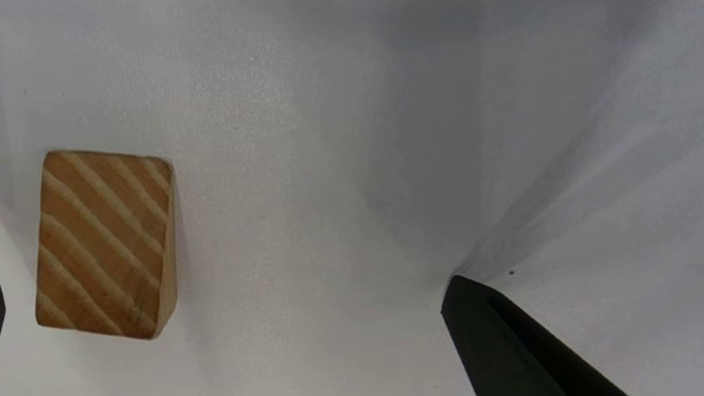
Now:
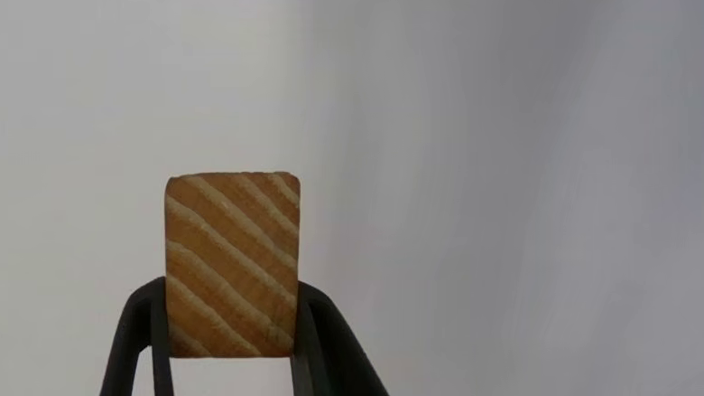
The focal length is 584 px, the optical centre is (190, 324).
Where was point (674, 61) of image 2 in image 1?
out of view
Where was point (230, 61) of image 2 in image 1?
out of view
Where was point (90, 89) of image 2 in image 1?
out of view
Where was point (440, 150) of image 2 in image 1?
out of view
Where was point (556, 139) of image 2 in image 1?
out of view
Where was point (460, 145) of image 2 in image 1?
out of view
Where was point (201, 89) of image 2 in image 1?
out of view
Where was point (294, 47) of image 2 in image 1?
out of view
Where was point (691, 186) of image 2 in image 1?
out of view
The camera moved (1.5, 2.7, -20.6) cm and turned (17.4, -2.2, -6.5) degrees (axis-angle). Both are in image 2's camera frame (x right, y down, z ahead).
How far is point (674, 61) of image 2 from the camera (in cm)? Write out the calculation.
Match in image 1: out of view, so can't triangulate
Estimated depth ≈ 20.1 cm
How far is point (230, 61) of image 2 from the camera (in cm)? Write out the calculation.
Match in image 1: out of view, so can't triangulate
Estimated depth ≈ 24.1 cm
